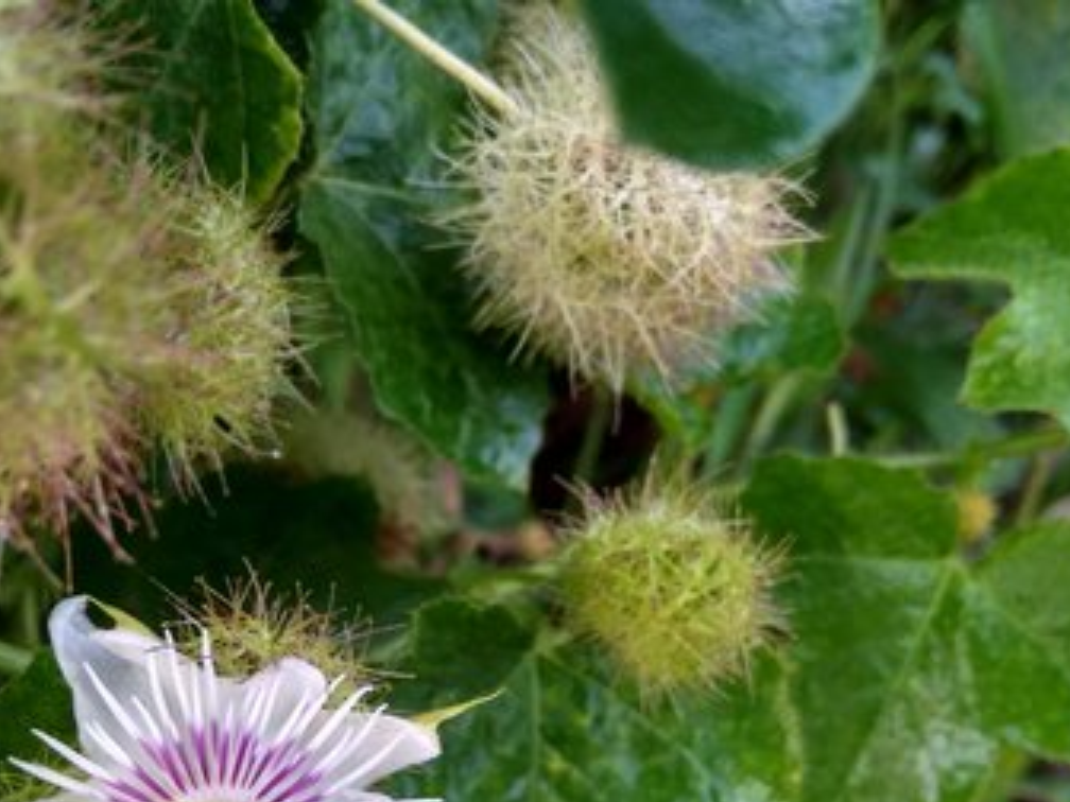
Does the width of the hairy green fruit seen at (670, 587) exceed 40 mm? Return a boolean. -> False
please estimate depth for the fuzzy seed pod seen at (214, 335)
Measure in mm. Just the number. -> 231
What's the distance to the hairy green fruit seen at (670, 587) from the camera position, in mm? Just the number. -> 259
